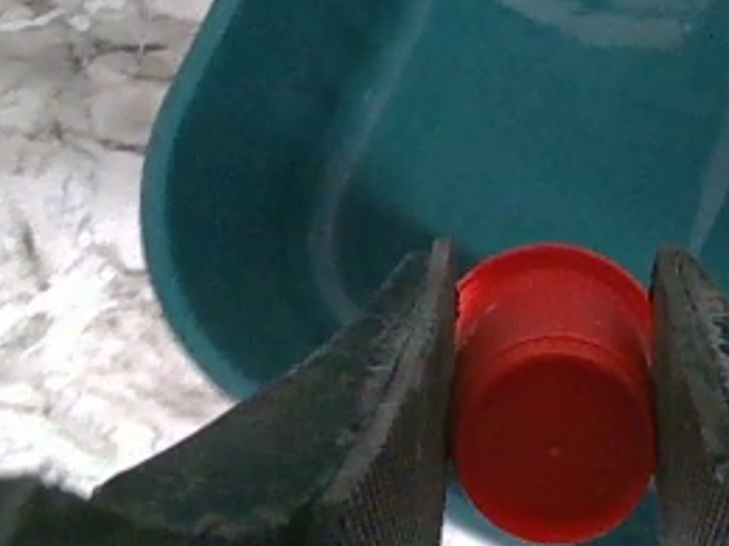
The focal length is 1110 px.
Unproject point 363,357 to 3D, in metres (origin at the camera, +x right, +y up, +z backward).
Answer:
(0.000, -0.008, -0.107)

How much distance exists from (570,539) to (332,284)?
0.160 metres

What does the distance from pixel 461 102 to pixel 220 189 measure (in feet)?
0.223

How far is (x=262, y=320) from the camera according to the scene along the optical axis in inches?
9.64

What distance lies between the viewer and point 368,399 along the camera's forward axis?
9.6 cm

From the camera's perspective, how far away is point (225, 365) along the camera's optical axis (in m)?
0.220

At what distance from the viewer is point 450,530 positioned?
0.890 feet

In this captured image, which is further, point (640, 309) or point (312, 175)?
point (312, 175)

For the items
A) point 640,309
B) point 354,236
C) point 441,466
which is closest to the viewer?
point 441,466

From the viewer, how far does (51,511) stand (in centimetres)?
4.0

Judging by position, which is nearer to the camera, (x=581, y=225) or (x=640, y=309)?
(x=640, y=309)

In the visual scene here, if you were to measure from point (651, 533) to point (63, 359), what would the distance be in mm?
164

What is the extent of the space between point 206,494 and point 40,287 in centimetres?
24.7

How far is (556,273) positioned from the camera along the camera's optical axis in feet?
0.453

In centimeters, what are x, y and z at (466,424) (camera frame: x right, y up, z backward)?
(1.1, -1.6, -12.2)

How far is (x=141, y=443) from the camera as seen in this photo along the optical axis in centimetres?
29.8

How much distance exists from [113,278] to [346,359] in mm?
209

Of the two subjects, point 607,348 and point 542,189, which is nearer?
point 607,348

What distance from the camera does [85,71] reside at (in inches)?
12.40

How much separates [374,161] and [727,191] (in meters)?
0.089

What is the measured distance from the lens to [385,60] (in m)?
0.280

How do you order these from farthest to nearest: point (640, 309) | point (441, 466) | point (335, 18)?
point (335, 18) → point (640, 309) → point (441, 466)

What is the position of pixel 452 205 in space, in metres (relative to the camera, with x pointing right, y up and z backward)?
(0.022, 0.017, -0.276)
